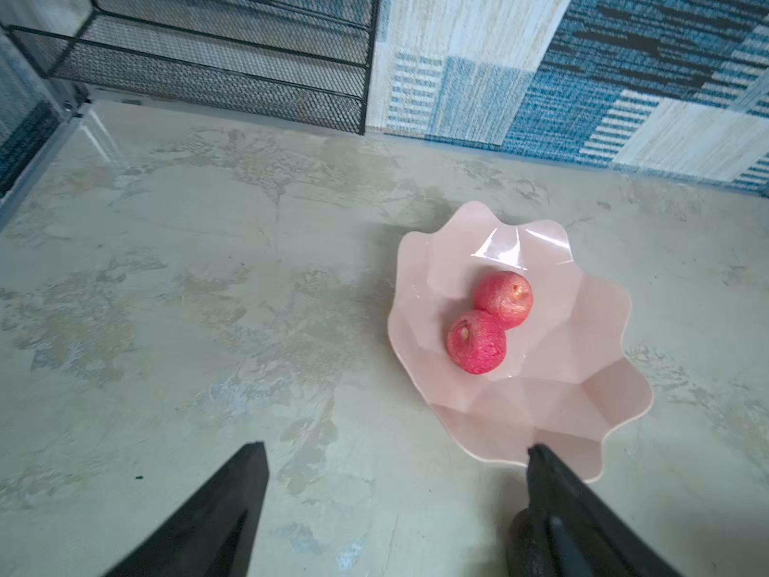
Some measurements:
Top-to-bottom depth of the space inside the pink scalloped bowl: 59 mm
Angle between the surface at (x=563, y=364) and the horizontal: 28 degrees
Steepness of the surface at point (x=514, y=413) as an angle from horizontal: 27 degrees
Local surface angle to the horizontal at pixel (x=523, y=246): 49 degrees
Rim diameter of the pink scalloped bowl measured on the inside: 232 mm
